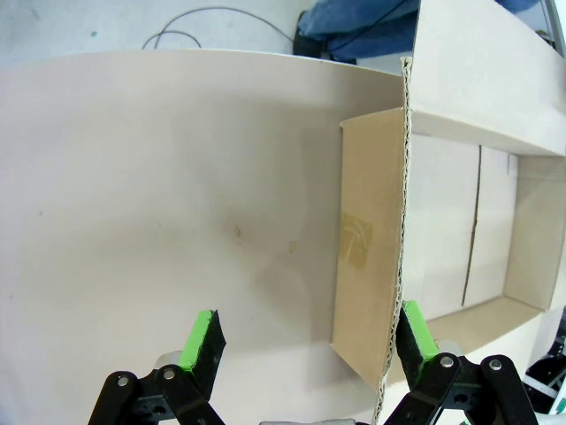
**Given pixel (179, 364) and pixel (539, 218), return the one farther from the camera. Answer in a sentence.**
Pixel (539, 218) is farther.

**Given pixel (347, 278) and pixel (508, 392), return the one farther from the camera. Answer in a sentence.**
Pixel (347, 278) is farther.

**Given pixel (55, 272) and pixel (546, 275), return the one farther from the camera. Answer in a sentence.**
Pixel (546, 275) is farther.

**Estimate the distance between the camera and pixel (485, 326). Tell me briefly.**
About 14.4 in.

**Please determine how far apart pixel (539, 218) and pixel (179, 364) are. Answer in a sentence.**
That's roughly 21.0 in.

